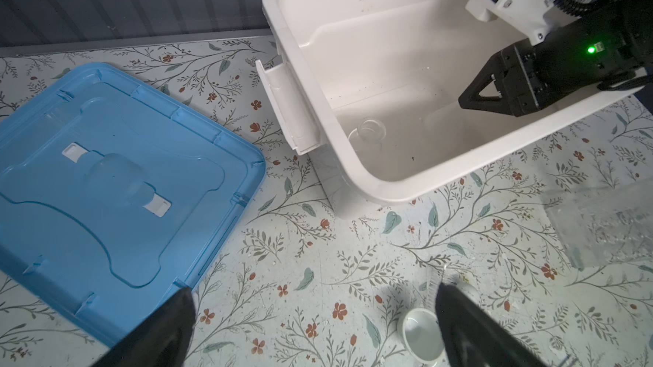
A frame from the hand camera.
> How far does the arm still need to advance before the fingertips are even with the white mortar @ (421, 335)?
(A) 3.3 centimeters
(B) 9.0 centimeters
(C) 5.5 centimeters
(B) 9.0 centimeters
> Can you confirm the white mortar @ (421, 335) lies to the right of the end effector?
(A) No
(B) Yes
(B) Yes
